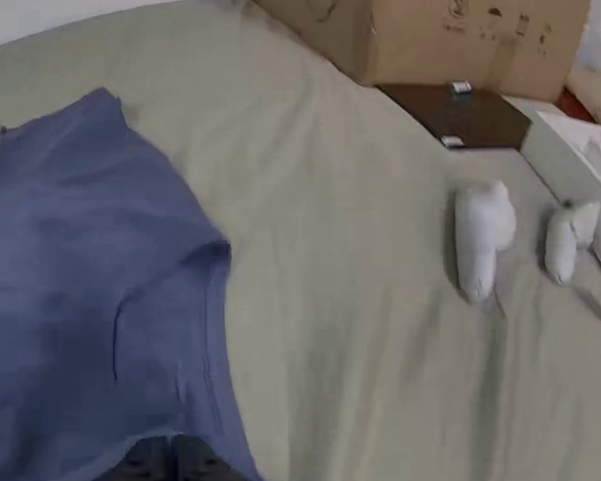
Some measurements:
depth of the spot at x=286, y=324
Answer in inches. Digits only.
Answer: 10
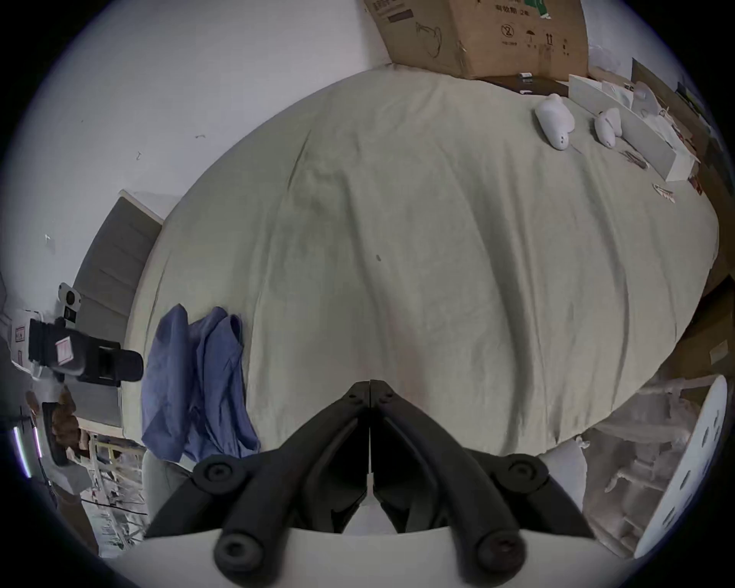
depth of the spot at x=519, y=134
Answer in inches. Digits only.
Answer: 7
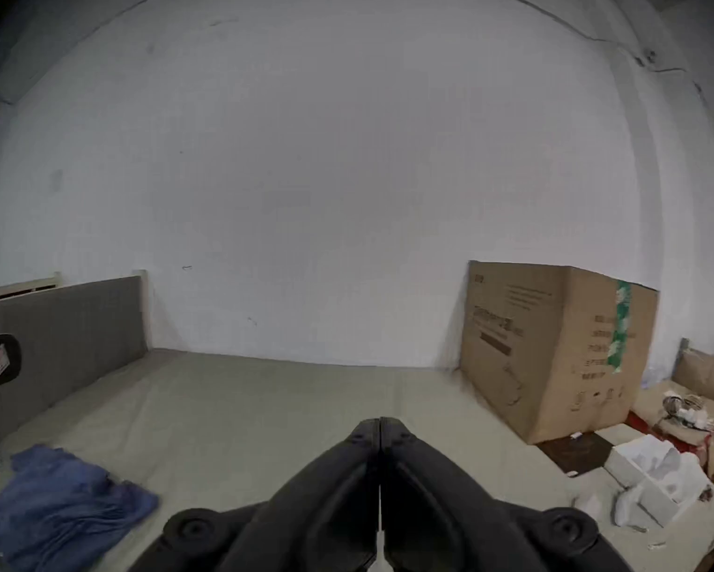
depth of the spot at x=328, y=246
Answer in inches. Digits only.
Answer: 42
